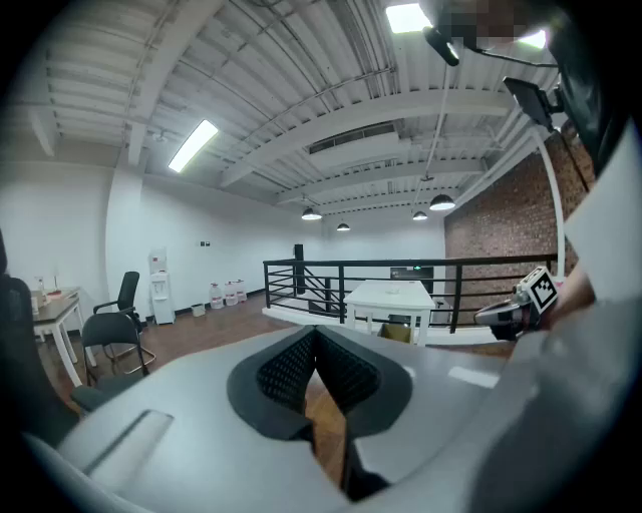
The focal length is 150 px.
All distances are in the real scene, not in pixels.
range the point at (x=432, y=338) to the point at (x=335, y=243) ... 20.4 ft
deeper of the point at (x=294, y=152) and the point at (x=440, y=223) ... The point at (x=440, y=223)
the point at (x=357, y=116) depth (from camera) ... 4.8 ft
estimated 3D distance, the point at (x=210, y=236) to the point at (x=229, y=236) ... 1.6 ft
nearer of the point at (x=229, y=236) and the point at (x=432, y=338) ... The point at (x=432, y=338)
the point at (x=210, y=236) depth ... 9.4 ft
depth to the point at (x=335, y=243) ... 24.3 ft
